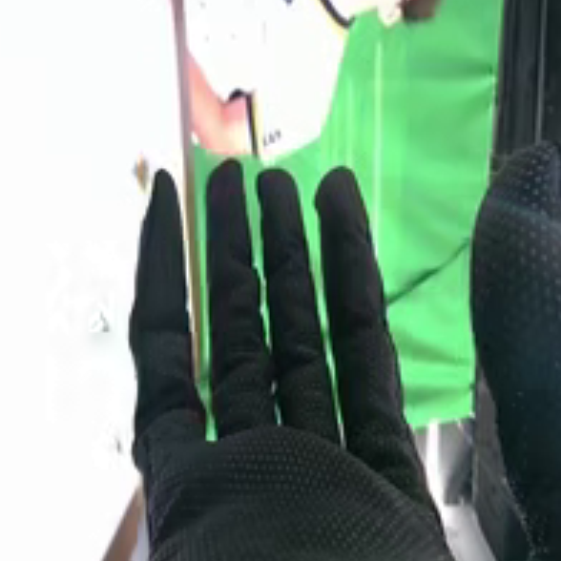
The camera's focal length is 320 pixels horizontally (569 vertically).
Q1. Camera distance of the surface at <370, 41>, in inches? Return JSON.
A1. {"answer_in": 53.4}

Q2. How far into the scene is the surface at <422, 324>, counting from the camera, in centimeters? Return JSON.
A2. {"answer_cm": 147.6}

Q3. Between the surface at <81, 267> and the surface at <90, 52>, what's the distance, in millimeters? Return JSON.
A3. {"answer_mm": 100}

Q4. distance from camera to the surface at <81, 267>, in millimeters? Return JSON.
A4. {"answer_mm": 245}

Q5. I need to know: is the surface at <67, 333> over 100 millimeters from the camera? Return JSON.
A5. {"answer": true}

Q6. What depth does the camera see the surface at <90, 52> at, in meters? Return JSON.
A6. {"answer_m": 0.261}

